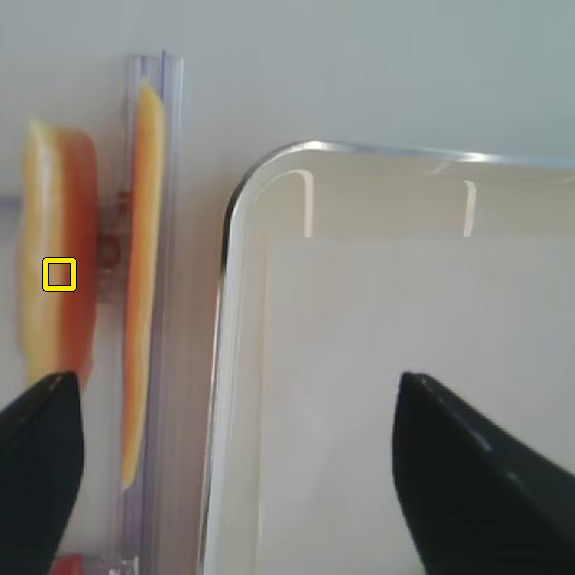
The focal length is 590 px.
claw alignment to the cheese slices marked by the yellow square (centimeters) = left: 4; up: 2
